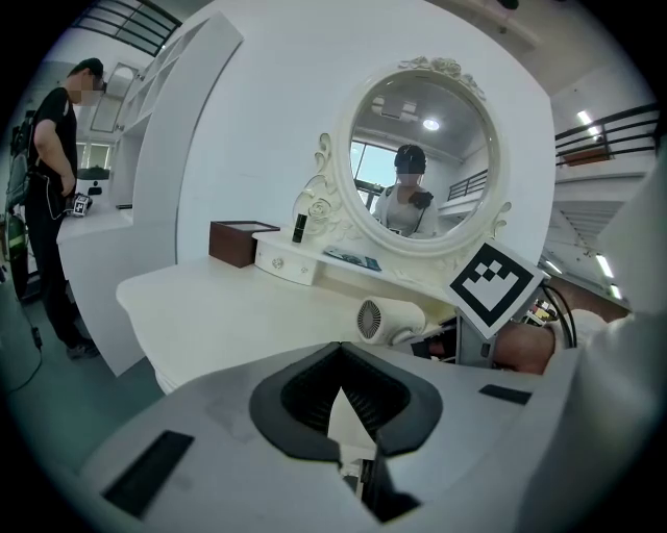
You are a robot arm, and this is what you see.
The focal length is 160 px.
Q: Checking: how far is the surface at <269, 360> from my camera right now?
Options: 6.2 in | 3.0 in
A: 3.0 in
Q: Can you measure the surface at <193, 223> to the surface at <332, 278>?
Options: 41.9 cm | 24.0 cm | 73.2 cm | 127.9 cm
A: 73.2 cm
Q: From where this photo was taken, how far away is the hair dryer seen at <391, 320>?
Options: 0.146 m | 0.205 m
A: 0.205 m
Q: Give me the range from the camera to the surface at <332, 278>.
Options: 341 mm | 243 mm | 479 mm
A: 479 mm
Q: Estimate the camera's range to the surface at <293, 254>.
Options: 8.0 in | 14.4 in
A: 14.4 in
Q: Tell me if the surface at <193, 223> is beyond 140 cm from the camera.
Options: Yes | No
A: No
